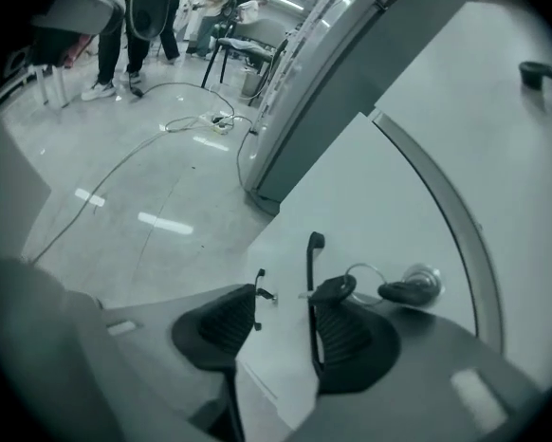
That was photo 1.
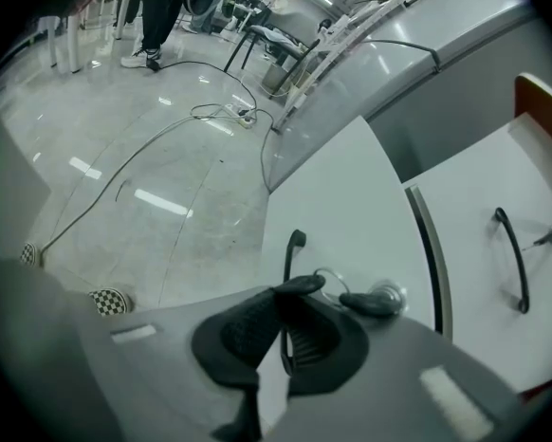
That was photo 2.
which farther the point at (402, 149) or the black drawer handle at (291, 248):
The point at (402, 149)
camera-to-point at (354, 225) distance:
106 millimetres
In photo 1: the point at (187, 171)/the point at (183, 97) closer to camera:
The point at (187, 171)
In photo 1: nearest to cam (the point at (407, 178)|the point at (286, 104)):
The point at (407, 178)
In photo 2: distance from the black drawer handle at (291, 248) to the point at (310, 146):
370 millimetres
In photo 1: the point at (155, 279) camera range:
312 millimetres
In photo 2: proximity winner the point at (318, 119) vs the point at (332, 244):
The point at (332, 244)
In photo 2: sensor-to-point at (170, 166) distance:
427 millimetres
